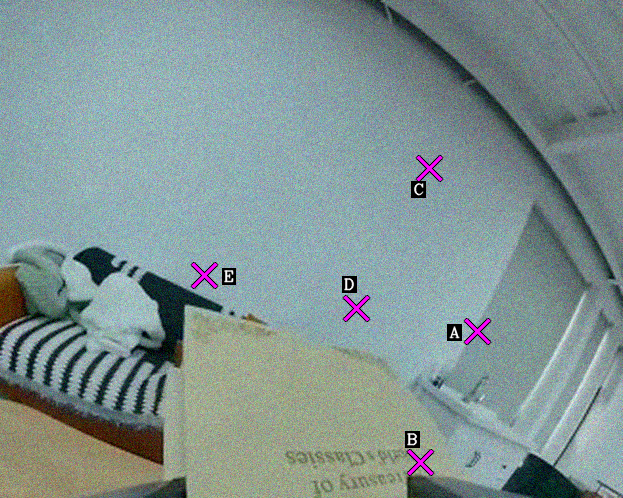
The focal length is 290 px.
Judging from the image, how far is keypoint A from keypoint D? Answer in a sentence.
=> The segment joining keypoint A and keypoint D has a length of 3.5 feet.
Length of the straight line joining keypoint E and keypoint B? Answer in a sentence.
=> The segment joining keypoint E and keypoint B has a length of 4.8 feet.
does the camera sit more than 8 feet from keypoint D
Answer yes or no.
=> No
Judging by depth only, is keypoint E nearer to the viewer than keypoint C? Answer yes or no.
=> Yes
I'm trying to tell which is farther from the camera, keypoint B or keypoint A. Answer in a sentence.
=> In this photo, of keypoint B and keypoint A, the more distant one is keypoint A.
